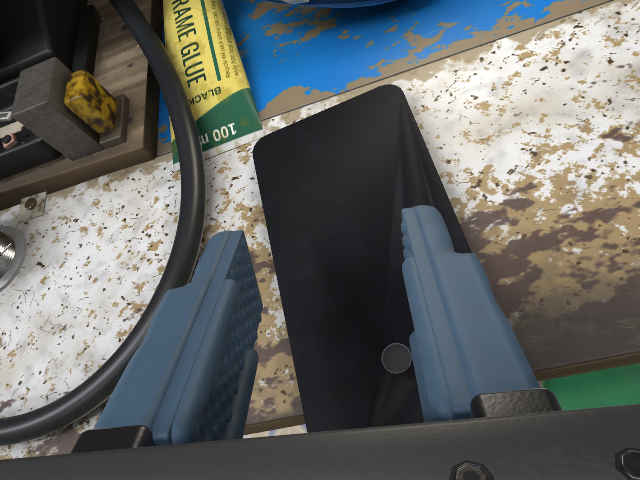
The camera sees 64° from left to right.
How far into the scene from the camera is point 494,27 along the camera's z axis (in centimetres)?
24.5

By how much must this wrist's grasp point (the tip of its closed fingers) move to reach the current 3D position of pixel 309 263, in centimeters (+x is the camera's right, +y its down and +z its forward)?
(-0.7, 0.4, 6.1)

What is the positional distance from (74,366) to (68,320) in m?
0.026

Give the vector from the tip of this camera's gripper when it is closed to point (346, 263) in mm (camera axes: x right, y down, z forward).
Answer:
(8, 4, 55)

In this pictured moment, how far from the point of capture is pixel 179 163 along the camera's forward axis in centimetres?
26.0

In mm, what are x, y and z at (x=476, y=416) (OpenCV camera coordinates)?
(23, 26, 75)

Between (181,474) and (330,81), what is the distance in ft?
0.764

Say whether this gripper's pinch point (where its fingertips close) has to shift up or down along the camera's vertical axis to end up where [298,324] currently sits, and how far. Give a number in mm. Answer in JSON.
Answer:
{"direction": "down", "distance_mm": 28}

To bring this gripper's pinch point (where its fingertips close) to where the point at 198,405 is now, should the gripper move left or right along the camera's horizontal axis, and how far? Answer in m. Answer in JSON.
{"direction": "left", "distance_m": 0.024}

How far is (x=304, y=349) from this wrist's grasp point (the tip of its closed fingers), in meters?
0.059

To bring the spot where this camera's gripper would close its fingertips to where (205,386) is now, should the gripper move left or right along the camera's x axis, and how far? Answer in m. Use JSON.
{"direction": "left", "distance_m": 0.024}

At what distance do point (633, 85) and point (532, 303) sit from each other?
103 mm

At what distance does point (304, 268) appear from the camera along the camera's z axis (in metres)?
0.214

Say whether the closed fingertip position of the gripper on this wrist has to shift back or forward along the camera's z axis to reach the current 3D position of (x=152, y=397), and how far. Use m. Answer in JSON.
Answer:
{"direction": "back", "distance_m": 0.063}

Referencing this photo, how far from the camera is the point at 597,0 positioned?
232 mm

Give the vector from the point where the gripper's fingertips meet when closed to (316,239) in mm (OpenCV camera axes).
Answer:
(-4, -6, 65)

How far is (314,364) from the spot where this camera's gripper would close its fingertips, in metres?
0.059

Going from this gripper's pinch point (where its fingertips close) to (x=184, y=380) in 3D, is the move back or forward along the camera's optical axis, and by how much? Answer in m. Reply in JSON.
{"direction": "back", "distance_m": 0.059}

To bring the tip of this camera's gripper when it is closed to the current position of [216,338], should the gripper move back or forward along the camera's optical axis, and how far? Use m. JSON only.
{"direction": "back", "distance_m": 0.047}

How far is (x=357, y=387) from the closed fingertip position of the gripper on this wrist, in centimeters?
5.9
